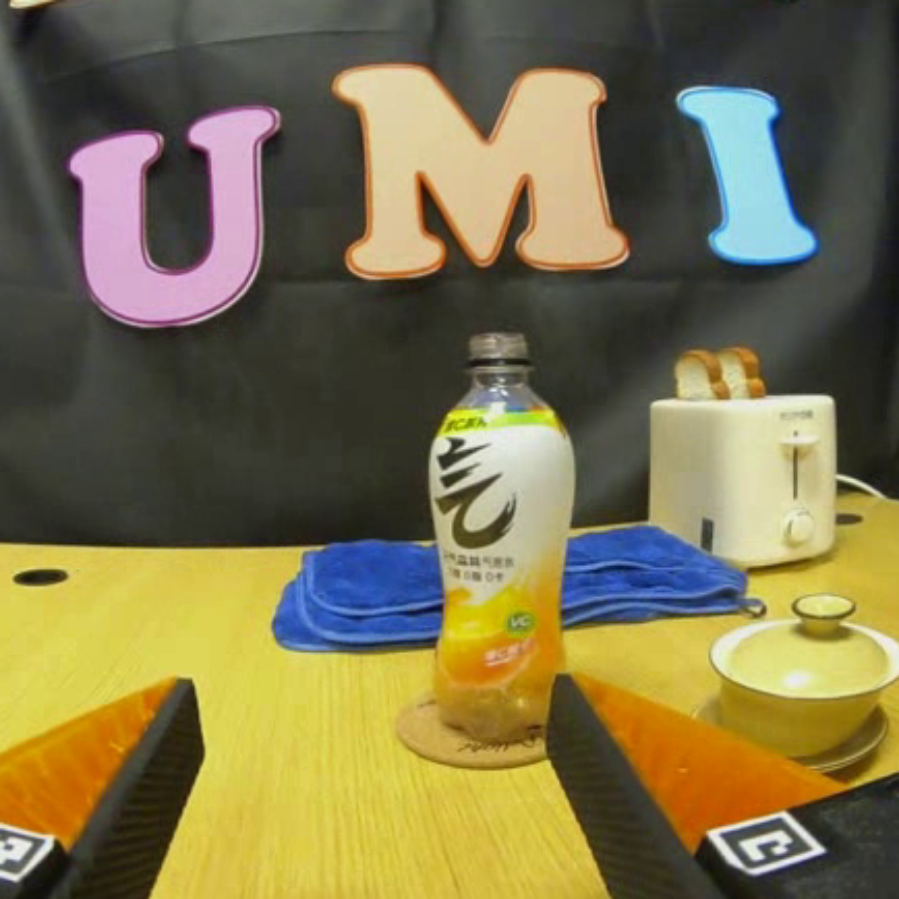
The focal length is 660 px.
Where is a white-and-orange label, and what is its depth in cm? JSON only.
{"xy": [498, 556], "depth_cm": 24.9}
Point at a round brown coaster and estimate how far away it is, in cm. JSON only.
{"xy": [440, 738], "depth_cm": 26.7}
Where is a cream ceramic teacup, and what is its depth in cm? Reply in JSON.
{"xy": [808, 674], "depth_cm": 19.5}
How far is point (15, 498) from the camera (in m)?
0.717
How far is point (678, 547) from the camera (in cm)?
48.4
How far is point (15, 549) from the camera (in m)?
0.656
